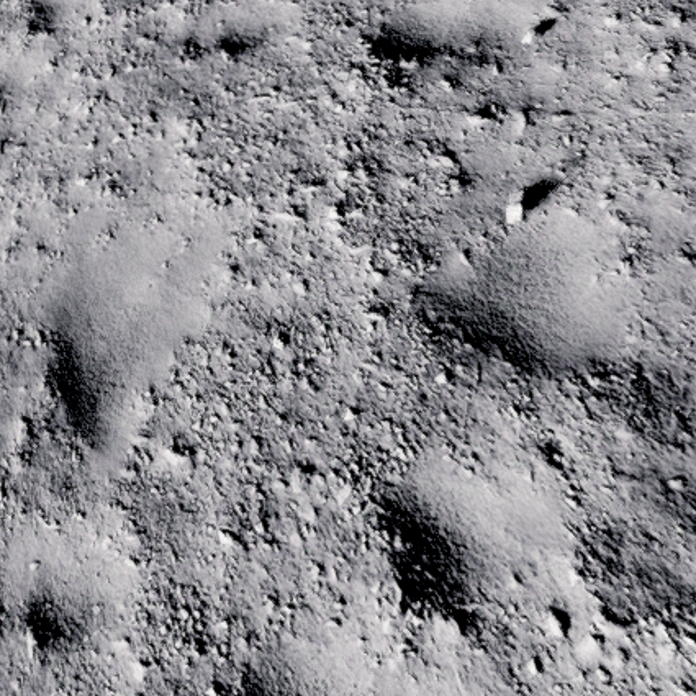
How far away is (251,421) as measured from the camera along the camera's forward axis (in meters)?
2.86

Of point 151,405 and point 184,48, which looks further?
point 184,48

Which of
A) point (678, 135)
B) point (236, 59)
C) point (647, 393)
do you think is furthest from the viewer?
point (236, 59)

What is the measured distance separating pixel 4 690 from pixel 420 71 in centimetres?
435

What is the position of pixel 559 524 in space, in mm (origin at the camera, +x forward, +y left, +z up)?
(2269, -937, -789)

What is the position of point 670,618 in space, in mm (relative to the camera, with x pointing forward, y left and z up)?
(2030, -1296, -1089)

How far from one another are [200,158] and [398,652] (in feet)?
11.0

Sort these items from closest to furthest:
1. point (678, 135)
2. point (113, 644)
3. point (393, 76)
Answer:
point (113, 644)
point (678, 135)
point (393, 76)

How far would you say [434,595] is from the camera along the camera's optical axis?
2279mm

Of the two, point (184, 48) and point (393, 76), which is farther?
point (184, 48)

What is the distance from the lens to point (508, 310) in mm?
2742

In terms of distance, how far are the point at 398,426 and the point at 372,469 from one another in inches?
9.9

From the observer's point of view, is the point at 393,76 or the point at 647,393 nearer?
the point at 647,393

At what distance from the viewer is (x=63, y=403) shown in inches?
128

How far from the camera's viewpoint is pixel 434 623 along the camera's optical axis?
88.0 inches

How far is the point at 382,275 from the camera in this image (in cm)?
302

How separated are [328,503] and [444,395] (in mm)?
798

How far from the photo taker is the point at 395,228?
313 cm

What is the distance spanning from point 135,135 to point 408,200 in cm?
229

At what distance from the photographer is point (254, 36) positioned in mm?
4182

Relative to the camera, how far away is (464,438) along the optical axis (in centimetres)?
253

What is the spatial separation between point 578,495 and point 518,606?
1.82 feet

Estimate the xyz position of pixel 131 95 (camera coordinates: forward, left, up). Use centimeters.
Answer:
(428, 170, 198)
